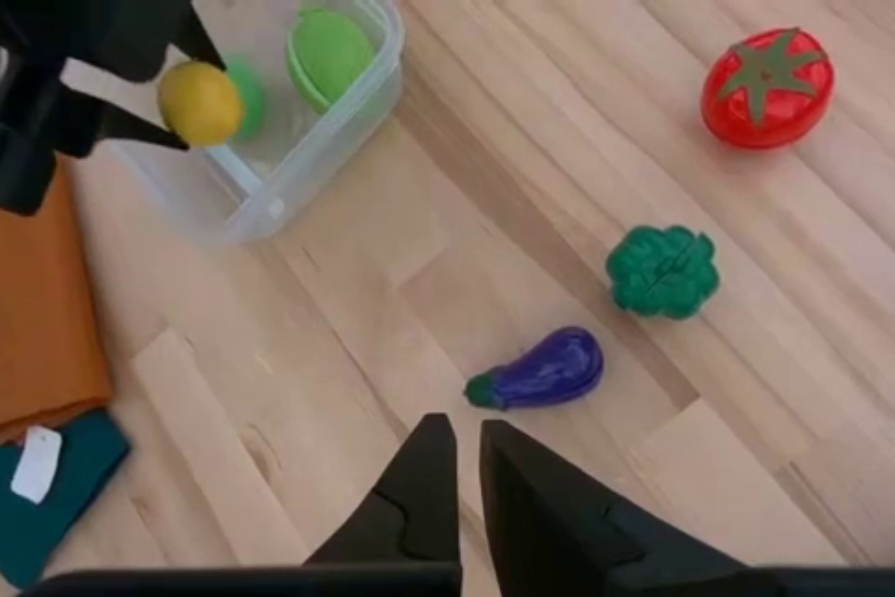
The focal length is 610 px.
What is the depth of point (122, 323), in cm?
42.2
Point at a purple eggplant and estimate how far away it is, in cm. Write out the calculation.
Position in the image: (554, 374)
Edges: (489, 407), (598, 347)
Size in pixels = sqrt((598 - 489)**2 + (407 - 347)**2) = 124 px
Physical size ~ 6.3 cm
Distance from the camera = focal length * physical size / size in pixels = 610 * 6.3 / 124 = 31.0 cm
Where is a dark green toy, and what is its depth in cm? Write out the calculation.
Position in the image: (660, 269)
Edges: (662, 230), (662, 314)
Size in pixels = 314 - 230 = 84 px
Physical size ~ 3.9 cm
Distance from the camera = focal length * physical size / size in pixels = 610 * 3.9 / 84 = 28.3 cm
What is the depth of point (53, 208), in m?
0.432
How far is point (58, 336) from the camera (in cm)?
41.0
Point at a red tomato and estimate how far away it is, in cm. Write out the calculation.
Position in the image: (769, 84)
Edges: (745, 42), (790, 140)
Size in pixels = sqrt((790 - 745)**2 + (140 - 42)**2) = 108 px
Physical size ~ 5.1 cm
Distance from the camera = focal length * physical size / size in pixels = 610 * 5.1 / 108 = 28.8 cm
